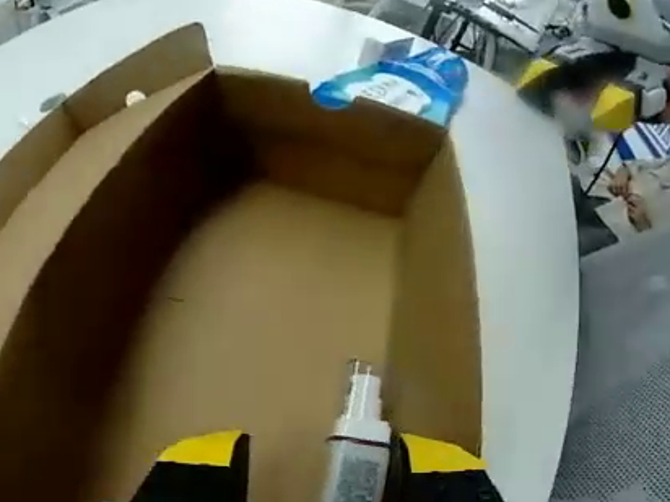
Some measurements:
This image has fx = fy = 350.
If I drew a straight line from the surface at (324, 78) to the brown box located at (31, 327), how long would it be? Round it. -> roughly 16 inches
Is the surface at (547, 150) at a shallower depth than the brown box located at (31, 327)? Answer yes or no. -> no
Is the camera more than 20 inches away from the surface at (446, 12)? Answer yes or no. -> yes
please estimate depth for the surface at (91, 34)
Round it. -> roughly 15 inches
What is the depth value of the surface at (169, 168)? Round it. -> roughly 7 inches
Which has more distance from the camera: the surface at (324, 78) or the surface at (405, 17)? -> the surface at (405, 17)
